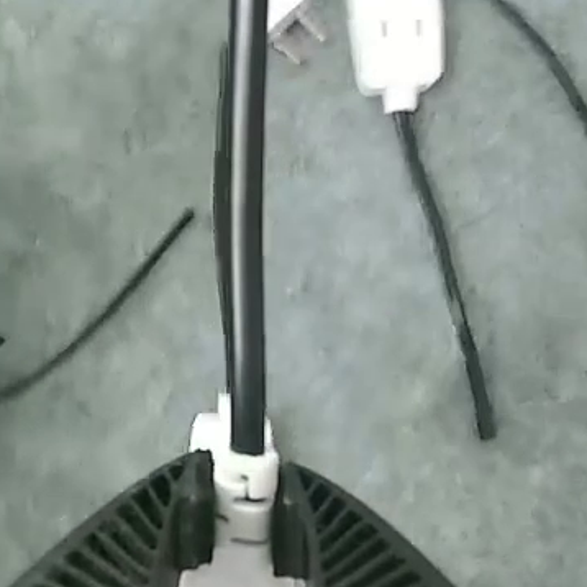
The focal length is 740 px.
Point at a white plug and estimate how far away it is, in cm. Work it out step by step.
Pixel: (395, 7)
Opposite edges: (351, 40), (443, 40)
Size in the image = 443 − 351 = 92 px
Actual size ≈ 3.3 cm
Distance = focal length × actual size ÷ size in the image = 740 × 3.3 ÷ 92 = 26.5 cm
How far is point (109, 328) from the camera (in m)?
0.274
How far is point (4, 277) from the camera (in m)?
0.272
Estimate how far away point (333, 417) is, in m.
0.277
